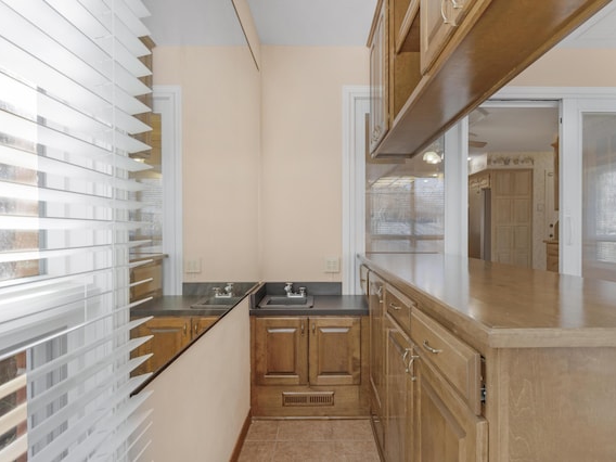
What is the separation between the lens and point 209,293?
1424 mm

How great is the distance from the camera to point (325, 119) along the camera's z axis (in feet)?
9.07

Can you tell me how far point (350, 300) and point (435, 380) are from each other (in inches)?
64.5

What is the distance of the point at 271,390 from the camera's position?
2.38 meters

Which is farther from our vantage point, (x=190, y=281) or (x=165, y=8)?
(x=190, y=281)

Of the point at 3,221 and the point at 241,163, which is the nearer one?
the point at 3,221

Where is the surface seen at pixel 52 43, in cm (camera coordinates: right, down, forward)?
(-41, -30, 58)

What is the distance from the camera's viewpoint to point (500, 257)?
254 inches

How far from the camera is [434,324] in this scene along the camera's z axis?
0.97m

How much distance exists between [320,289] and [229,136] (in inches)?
57.0

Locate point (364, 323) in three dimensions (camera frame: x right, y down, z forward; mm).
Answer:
(383, 621, 2366)

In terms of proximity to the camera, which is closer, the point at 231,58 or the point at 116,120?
the point at 116,120

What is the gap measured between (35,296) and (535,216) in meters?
7.40

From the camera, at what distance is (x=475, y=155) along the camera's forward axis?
6384mm

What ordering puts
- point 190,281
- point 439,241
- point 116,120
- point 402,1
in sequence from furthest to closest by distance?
point 439,241 > point 402,1 > point 190,281 > point 116,120

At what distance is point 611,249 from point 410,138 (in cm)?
188

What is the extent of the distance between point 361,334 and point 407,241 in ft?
2.84

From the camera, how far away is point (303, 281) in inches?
110

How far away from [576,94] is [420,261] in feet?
6.23

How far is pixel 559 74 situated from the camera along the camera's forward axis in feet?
8.59

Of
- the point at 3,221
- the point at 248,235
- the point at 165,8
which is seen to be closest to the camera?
the point at 3,221

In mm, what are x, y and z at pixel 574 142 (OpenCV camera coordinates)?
(2018, -669, 2626)

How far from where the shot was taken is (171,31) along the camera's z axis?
1027 millimetres
